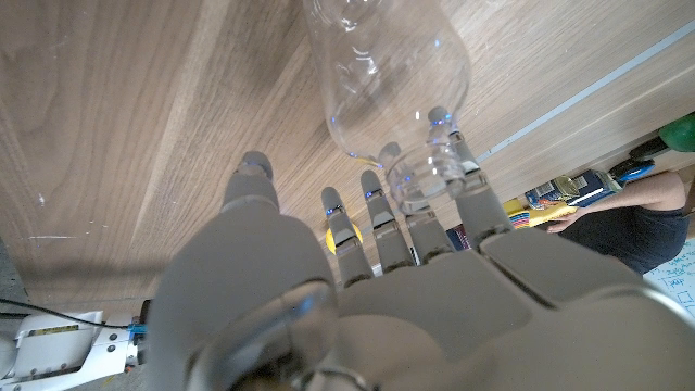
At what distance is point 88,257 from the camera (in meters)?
0.345

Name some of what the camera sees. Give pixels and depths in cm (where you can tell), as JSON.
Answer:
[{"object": "clear bottle", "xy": [386, 76]}, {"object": "wooden table", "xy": [130, 120], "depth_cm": 18.4}]

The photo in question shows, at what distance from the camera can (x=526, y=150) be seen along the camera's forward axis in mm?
366

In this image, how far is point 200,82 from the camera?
0.562ft

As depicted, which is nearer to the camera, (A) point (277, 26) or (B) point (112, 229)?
(A) point (277, 26)

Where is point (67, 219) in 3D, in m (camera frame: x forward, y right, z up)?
(0.265, -0.309, -0.013)

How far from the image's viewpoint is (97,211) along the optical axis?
0.264m

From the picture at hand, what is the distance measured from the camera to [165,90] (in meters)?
0.171

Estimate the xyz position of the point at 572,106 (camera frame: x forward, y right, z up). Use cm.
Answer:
(29.8, 27.7, 11.4)

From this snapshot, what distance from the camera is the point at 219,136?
0.216 m

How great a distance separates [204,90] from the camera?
6.99 inches

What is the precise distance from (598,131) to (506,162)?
0.136 metres

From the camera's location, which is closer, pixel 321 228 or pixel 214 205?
pixel 214 205

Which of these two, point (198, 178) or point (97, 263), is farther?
point (97, 263)

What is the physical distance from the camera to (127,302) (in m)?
0.556

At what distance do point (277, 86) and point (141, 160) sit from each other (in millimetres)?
144

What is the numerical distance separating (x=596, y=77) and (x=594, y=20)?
0.091 meters
